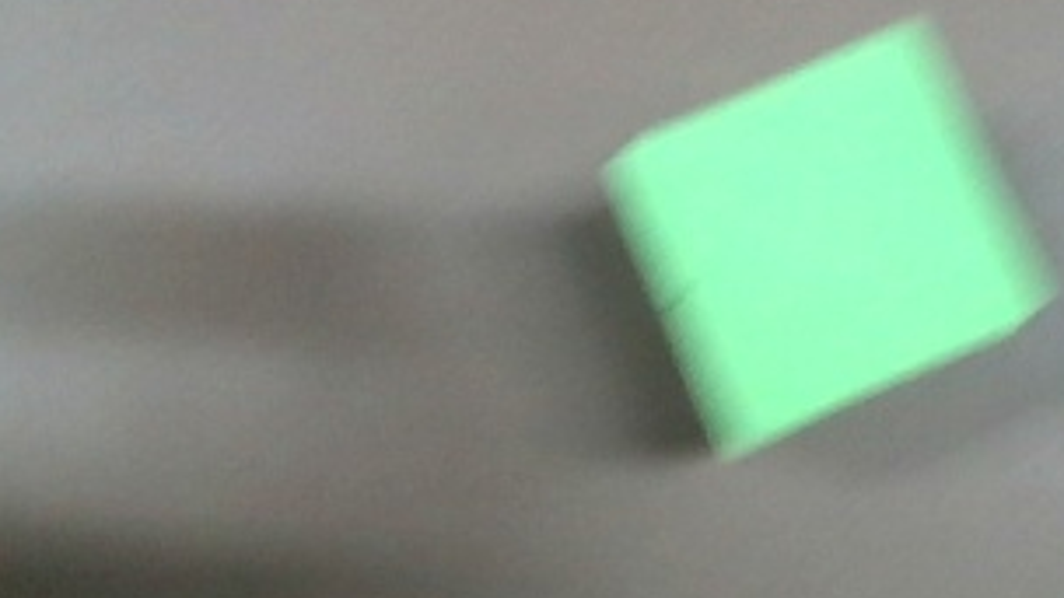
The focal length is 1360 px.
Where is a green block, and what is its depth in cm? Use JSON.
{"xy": [827, 232], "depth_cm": 24.8}
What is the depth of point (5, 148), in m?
0.312
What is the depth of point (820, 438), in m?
0.299
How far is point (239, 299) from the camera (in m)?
0.305
